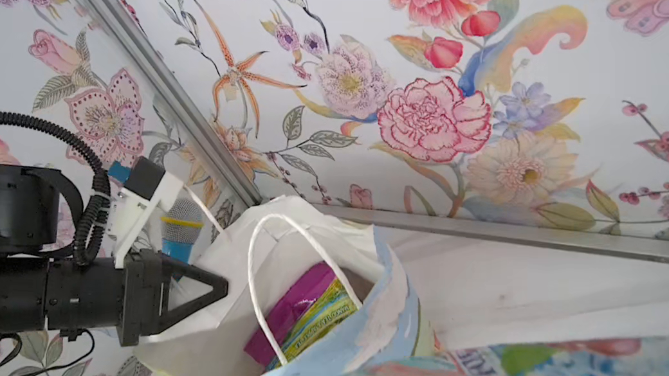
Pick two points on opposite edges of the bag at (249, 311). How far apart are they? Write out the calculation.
True span ≈ 24.6 cm
Edges: (135, 350), (398, 261)
Apparent span = √((398 - 135)² + (350 - 261)²) = 278 px
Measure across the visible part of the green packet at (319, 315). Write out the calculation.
True span ≈ 8.4 cm
Edges: (284, 343), (347, 294)
Apparent span = √((347 - 284)² + (343 - 294)²) = 80 px
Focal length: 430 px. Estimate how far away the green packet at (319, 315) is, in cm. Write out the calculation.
Depth = focal length · true span / apparent span = 430 · 8.4 / 80 = 45.1 cm
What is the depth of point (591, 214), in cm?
54.6
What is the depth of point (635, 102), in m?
0.433
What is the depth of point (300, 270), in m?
0.492
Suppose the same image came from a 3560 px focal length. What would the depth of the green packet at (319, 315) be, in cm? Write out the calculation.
Depth = focal length · true span / apparent span = 3560 · 8.4 / 80 = 373.8 cm
